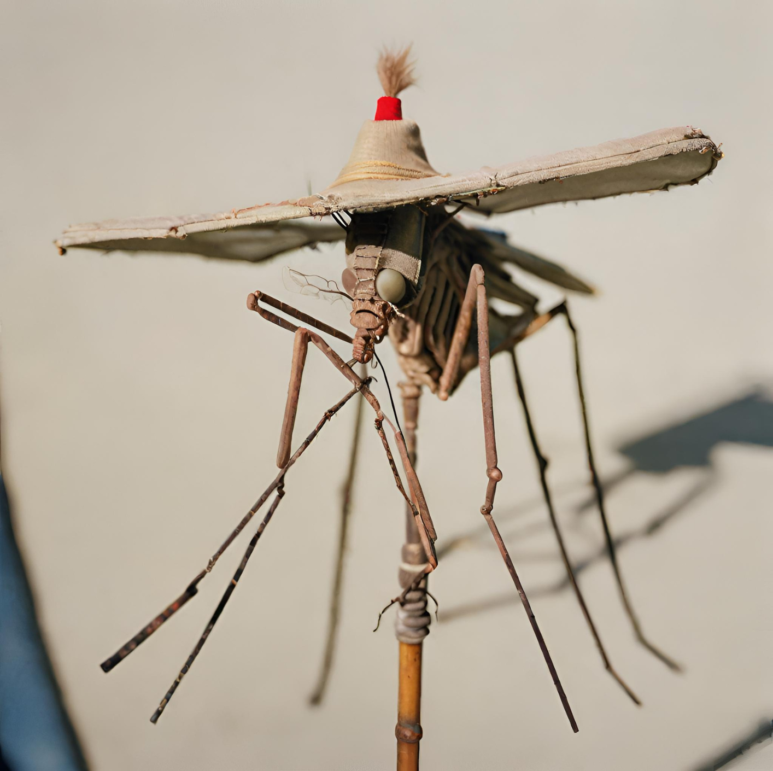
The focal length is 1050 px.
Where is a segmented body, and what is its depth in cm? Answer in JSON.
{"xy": [446, 301], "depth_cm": 93.0}
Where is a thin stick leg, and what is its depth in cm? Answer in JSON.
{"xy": [490, 442], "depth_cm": 80.2}
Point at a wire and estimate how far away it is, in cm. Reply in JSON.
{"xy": [388, 390], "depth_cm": 85.6}
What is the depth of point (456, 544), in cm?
118.8
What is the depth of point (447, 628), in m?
1.194
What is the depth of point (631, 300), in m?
1.114
